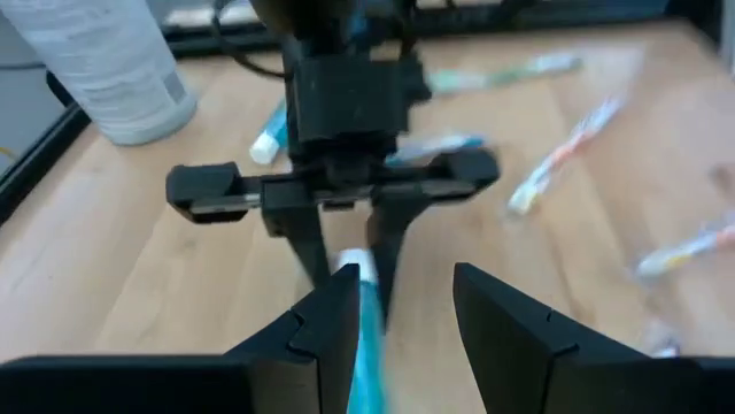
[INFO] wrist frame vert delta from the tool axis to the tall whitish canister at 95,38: Up 3.4 inches
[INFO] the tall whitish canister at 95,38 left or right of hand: Left
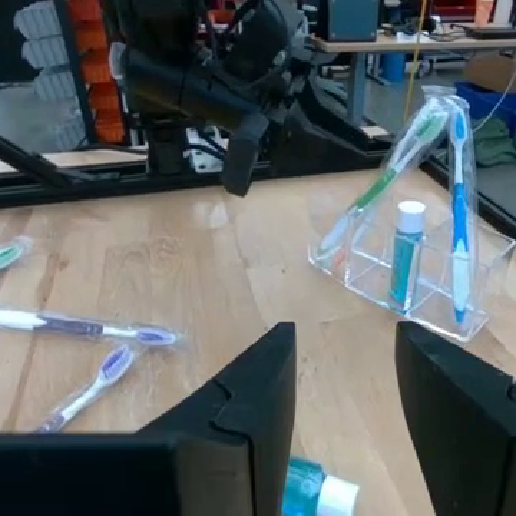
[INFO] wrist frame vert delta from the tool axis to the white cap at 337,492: Down 6.2 inches
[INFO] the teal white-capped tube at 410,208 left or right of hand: Right
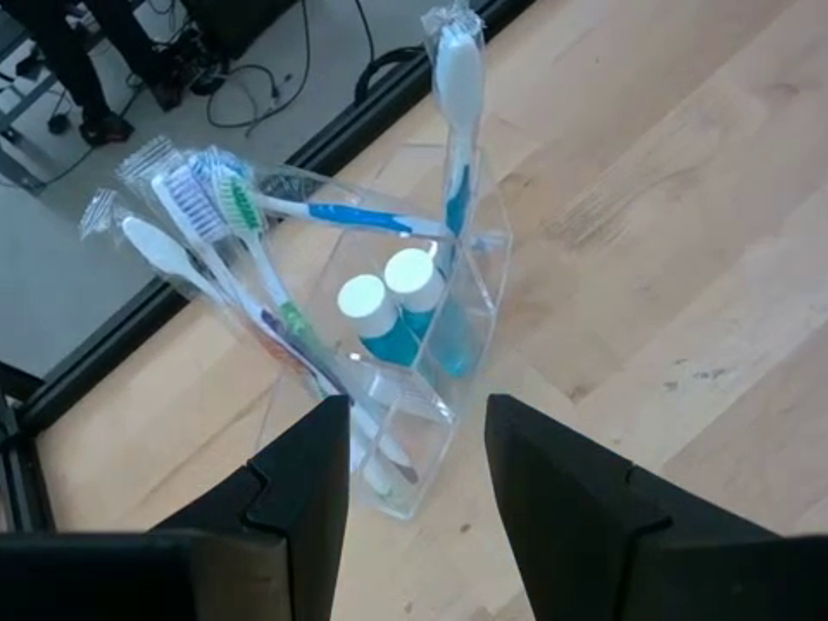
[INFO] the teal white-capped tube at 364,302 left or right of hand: Left
